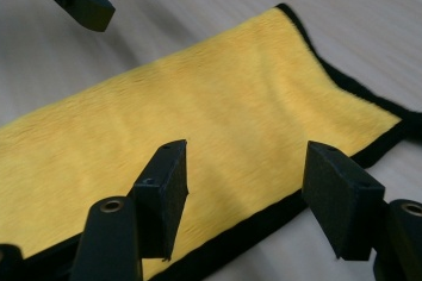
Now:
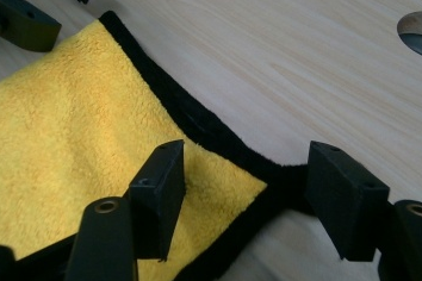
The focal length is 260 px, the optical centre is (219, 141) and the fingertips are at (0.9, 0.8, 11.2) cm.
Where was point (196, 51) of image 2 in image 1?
[329, 40]
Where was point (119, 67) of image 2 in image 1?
[292, 39]
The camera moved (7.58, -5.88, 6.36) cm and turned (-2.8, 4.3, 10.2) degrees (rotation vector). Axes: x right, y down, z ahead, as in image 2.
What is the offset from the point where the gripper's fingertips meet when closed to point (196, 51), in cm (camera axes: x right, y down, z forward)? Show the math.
Match in image 1: (329, 40)
Lens distortion: small
Without the rotation = (329, 40) rotated by (2.8, -4.3, -10.2) degrees = (288, 12)
Parallax in x = 288 − 196 = 92 px
Pixels from centre = 288 − 219 = 69 px
Depth = (focal length × move right − pixels from centre × move ahead) / parallax = (260 × 7.58 − 69 × 6.36) / 92 = (1970.8 − 438.84) / 92 = 1531.96 / 92 = 16.7 cm
Right of the camera = (x − centre x) × depth / focal length = (196 − 219) × 16.7 / 260 = -1.5 cm
Down from the camera = (y − centre y) × depth / focal length = (51 − 141) × 16.7 / 260 = -5.8 cm
From the fingertips = (right, down, depth) − fingertips = (-1.5, -5.8, 16.7) − (0.9, 0.8, 11.2) = (-2.4, -6.6, 5.5) cm
Between the fingers? no
